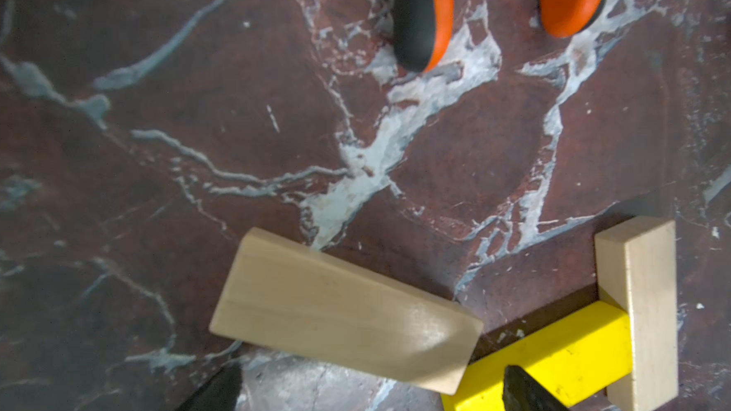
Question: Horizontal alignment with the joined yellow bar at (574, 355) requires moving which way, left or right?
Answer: Right

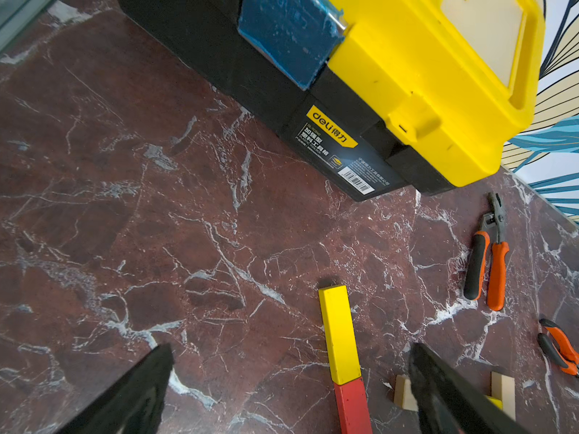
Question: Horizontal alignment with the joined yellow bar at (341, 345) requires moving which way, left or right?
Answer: Right

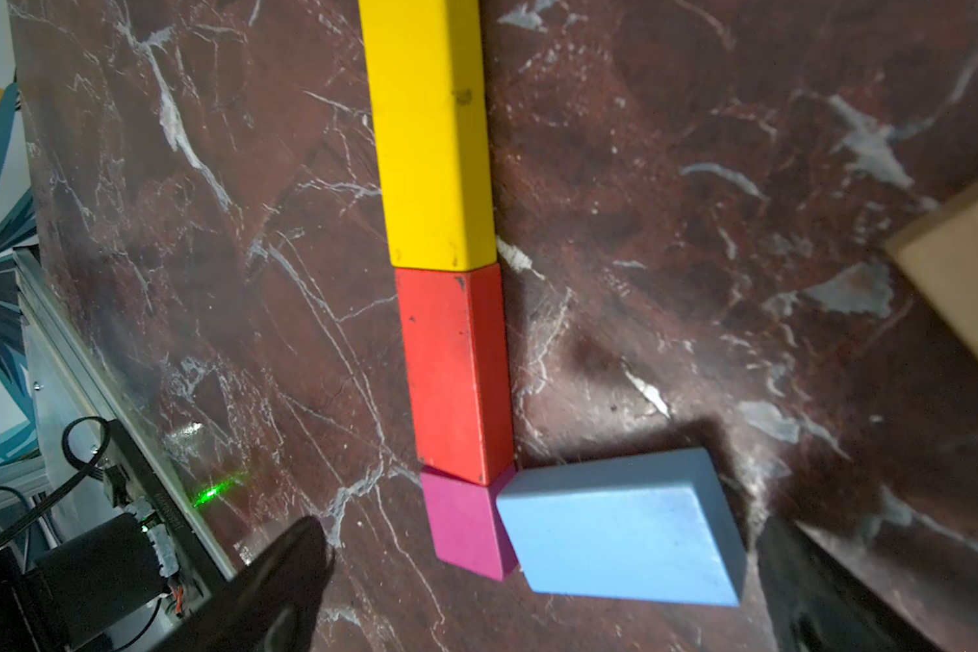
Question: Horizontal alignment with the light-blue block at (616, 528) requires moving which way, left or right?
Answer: Right

